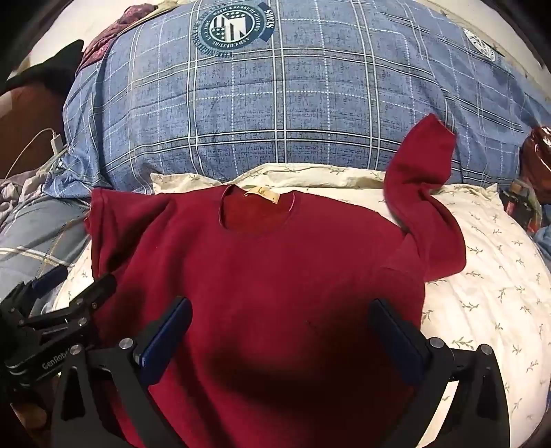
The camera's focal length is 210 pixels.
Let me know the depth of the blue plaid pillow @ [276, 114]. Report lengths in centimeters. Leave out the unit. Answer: 31.5
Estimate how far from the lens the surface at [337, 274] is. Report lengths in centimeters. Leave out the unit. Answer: 19.5
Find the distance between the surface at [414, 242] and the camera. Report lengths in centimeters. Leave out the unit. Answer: 18.2
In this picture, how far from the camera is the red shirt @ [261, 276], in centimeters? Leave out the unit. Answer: 20.0
